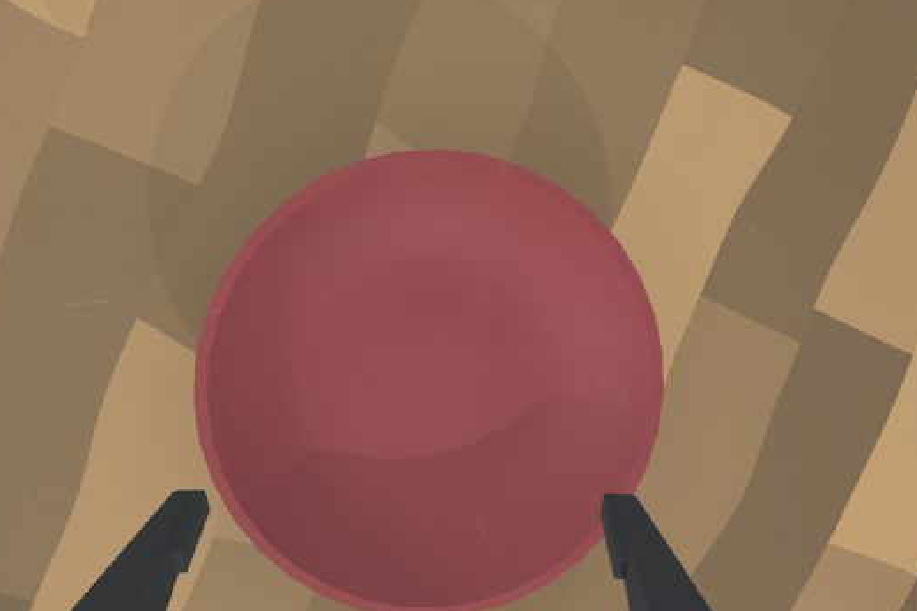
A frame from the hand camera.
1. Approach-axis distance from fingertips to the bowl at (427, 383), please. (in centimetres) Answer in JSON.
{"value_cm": 5.7}
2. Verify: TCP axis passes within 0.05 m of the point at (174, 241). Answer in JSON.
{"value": false}
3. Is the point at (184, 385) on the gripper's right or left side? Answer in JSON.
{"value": "left"}
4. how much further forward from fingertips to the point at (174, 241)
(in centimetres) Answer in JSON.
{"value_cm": 6.8}
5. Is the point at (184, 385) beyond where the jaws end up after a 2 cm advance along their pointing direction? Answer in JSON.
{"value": true}
